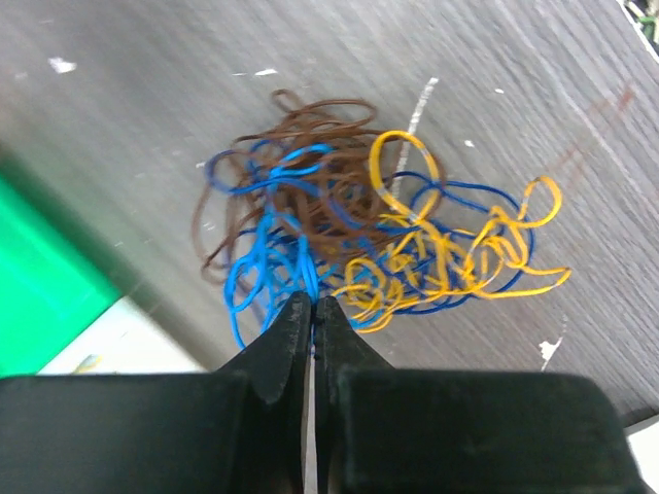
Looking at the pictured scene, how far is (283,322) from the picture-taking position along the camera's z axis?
11.3 cm

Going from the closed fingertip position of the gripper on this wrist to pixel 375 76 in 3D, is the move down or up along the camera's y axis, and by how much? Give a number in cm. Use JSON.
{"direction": "up", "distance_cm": 9.0}

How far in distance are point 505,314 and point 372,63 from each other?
13.5 cm

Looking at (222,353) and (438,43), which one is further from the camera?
(222,353)

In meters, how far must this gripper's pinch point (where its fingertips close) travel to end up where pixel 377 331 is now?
0.103

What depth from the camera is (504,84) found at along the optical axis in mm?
178

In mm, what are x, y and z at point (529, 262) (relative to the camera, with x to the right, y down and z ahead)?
(92, 7, 207)

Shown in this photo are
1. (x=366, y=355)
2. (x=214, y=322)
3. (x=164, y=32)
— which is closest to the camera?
(x=366, y=355)

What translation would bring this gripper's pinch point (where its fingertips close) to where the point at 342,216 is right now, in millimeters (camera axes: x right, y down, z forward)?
(12, -31, 38)

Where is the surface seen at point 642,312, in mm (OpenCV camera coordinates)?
(143, 30, 206)

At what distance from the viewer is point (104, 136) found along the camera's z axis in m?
0.227

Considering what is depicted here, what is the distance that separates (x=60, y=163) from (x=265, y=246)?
5.43 inches

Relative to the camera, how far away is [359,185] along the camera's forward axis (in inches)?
7.61

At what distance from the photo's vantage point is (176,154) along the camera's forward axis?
0.731 ft

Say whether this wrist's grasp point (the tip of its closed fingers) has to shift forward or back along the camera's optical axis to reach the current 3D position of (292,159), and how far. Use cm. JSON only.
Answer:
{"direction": "forward", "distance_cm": 4.1}

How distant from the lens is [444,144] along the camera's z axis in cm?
19.3

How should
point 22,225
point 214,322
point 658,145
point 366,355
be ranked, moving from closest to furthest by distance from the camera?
point 366,355
point 658,145
point 22,225
point 214,322

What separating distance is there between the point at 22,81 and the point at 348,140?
0.174 m

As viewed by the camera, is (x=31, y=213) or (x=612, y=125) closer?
(x=612, y=125)

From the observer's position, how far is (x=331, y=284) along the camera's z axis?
0.689 ft

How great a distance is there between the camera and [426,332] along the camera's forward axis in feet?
0.775

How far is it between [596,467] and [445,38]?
0.176 meters

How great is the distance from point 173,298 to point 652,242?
9.66 inches

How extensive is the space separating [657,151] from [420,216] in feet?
0.309

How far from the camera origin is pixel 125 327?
23.6cm

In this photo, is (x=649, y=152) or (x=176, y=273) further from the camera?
(x=176, y=273)

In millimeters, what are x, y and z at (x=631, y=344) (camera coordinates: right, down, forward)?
(144, 46, 214)
